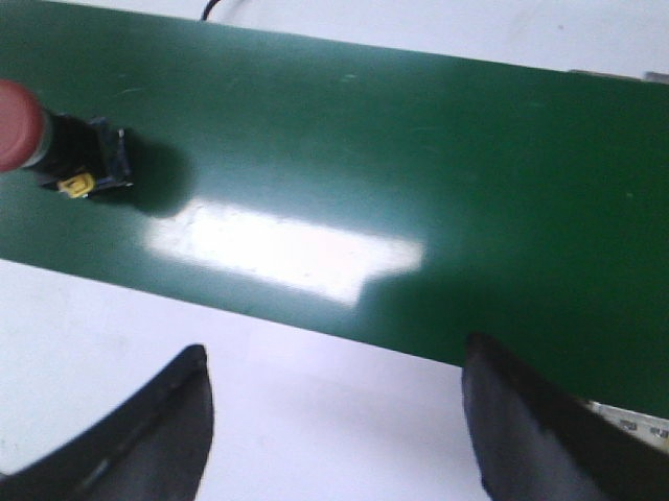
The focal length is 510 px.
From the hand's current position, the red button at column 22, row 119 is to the left.
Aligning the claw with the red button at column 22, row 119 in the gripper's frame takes 111 mm left and 46 mm up.
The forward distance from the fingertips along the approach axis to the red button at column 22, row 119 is 85 mm.
